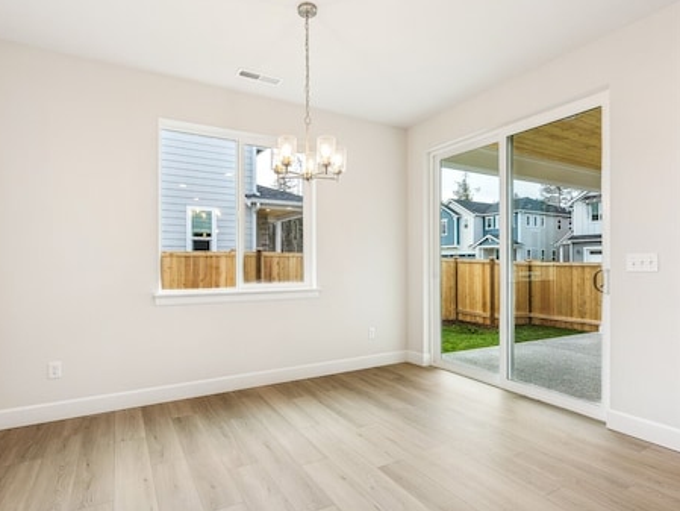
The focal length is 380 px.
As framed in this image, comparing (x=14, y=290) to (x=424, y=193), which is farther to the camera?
(x=424, y=193)

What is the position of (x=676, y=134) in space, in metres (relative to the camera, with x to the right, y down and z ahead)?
(2.10, -0.76, 2.53)

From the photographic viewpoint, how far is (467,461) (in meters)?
2.35

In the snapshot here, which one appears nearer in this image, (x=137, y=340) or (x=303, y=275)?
(x=137, y=340)

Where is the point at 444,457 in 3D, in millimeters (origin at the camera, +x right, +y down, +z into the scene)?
(633, 1241, 2401)

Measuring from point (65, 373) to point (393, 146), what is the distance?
3.94 meters

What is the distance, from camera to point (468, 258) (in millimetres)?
4186

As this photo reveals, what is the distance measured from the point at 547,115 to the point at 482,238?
1.24 meters

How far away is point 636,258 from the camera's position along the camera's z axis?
2708 mm

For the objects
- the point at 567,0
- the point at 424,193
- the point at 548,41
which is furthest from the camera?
the point at 424,193

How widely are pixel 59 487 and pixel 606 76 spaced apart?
4317 mm

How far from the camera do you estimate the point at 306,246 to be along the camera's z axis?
4064mm

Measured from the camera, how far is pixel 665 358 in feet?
8.44

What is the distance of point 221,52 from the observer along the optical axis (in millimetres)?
2893

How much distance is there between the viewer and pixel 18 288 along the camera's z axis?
2671 mm

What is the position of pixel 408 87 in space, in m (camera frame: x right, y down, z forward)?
(0.62, -1.56, 3.60)

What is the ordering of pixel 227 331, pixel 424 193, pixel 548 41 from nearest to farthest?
pixel 548 41
pixel 227 331
pixel 424 193

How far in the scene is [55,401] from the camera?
278cm

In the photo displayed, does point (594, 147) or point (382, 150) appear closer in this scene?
point (594, 147)

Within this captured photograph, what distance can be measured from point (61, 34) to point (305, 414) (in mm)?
3303

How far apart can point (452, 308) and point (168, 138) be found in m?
3.43

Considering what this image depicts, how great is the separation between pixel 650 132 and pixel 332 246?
2698 mm

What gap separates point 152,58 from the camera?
2.96m
